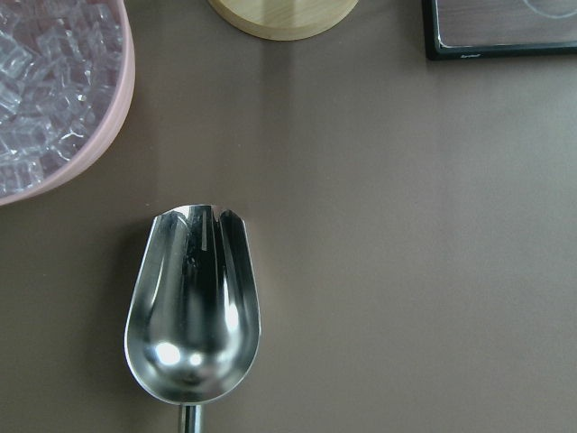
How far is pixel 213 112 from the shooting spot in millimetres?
343

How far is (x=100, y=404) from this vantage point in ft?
1.087

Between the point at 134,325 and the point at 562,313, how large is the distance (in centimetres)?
34.6

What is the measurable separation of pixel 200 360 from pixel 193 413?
3.8 cm

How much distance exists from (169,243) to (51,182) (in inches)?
3.85

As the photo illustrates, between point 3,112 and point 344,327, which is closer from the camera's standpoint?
point 3,112

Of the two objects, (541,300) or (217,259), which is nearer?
(217,259)

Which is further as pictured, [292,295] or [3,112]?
[292,295]

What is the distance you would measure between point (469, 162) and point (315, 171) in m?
0.130

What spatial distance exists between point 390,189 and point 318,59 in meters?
0.124

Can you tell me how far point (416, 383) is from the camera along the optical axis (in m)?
0.344

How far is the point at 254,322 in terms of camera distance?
1.026 ft

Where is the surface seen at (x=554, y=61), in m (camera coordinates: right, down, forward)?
(0.229, -0.132, 0.357)

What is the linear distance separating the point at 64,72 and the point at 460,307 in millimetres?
352

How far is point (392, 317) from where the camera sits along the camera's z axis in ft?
1.133

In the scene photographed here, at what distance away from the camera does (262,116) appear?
1.132ft

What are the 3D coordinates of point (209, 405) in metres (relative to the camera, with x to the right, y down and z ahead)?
(-0.064, 0.153, 0.335)

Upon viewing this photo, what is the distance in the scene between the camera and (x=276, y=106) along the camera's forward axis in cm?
34.6

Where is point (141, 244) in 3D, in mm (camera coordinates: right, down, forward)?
(-120, 24, 337)

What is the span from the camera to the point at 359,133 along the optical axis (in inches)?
13.71

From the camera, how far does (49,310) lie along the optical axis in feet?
1.090
